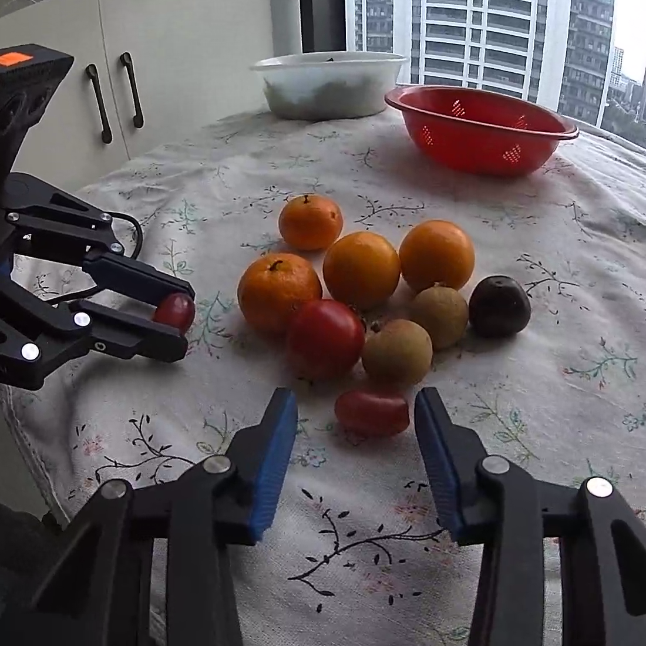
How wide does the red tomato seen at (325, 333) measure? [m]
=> 0.031 meters wide.
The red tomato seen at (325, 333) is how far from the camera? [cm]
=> Roughly 13.8 centimeters.
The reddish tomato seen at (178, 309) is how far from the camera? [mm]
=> It's about 157 millimeters away.
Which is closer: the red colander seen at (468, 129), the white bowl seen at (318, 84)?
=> The red colander is the nearer one.
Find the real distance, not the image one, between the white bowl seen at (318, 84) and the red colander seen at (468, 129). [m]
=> It comes to 0.233 meters.
